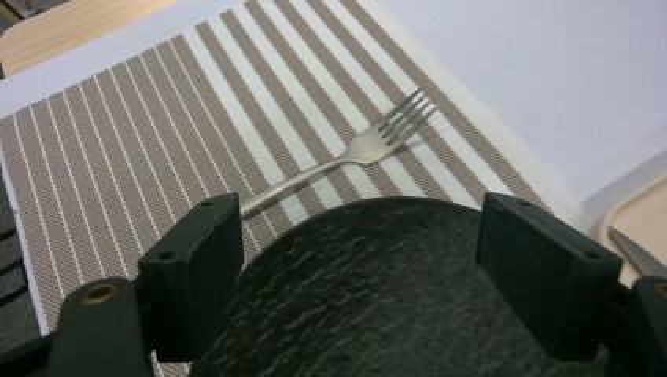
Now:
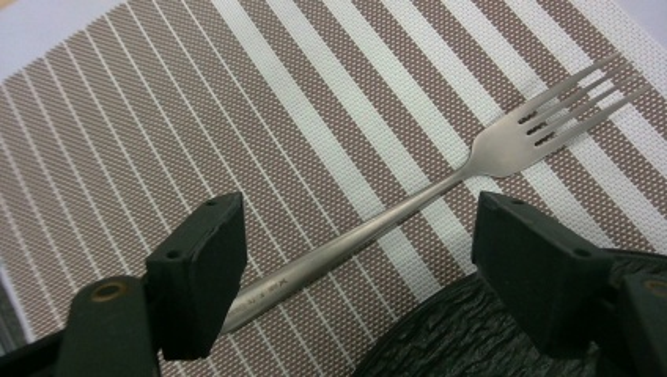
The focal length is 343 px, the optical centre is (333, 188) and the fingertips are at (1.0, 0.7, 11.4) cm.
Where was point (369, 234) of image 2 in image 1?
[274, 197]
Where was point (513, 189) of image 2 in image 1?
[373, 172]
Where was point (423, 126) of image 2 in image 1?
[319, 133]
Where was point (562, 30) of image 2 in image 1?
[402, 70]
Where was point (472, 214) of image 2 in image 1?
[345, 188]
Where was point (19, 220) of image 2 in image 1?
[48, 223]
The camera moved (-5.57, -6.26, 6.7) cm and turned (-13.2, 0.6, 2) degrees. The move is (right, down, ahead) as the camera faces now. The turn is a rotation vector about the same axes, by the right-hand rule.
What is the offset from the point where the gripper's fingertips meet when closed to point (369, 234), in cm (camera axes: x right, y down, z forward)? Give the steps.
Match in image 1: (274, 197)
Lens distortion: small
Without the rotation = (274, 197) rotated by (13.2, -0.6, -2) degrees = (268, 119)
Disparity in y = 119 − 234 = -115 px
Pixels from centre = 119 − 188 = -69 px
Depth = (focal length × move down − pixels from centre × move ahead) ÷ disparity = (343 × (-6.26) − (-69) × 6.7) ÷ (-115) = (-2147.18 − (-462.3)) ÷ (-115) = -1684.88 ÷ (-115) = 14.7 cm
Right of the camera = (x − centre x) × depth ÷ focal length = (369 − 333) × 14.7 ÷ 343 = 1.5 cm
Down from the camera = (y − centre y) × depth ÷ focal length = (234 − 188) × 14.7 ÷ 343 = 2.0 cm
From the fingertips = (right, down, depth) − fingertips = (1.5, 2.0, 14.7) − (1.0, 0.7, 11.4) = (0.5, 1.3, 3.3) cm
Between the fingers? no
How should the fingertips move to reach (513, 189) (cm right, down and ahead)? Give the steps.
Match in image 1: (373, 172)
Lens distortion: small
Without the rotation = (373, 172) rotated by (13.2, -0.6, -2) degrees = (369, 89)
Disparity in x = 369 − 513 = -144 px
Pixels from centre = 369 − 333 = 36 px
Depth = (focal length × move right − pixels from centre × move ahead) ÷ disparity = (343 × (-5.57) − 36 × 6.7) ÷ (-144) = (-1910.51 − 241.2) ÷ (-144) = -2151.71 ÷ (-144) = 14.9 cm
Right of the camera = (x − centre x) × depth ÷ focal length = (513 − 333) × 14.9 ÷ 343 = 7.8 cm
Down from the camera = (y − centre y) × depth ÷ focal length = (189 − 188) × 14.9 ÷ 343 = 0.0 cm
From the fingertips = (right, down, depth) − fingertips = (7.8, 0.0, 14.9) − (1.0, 0.7, 11.4) = (6.8, -0.7, 3.5) cm
Between the fingers? no
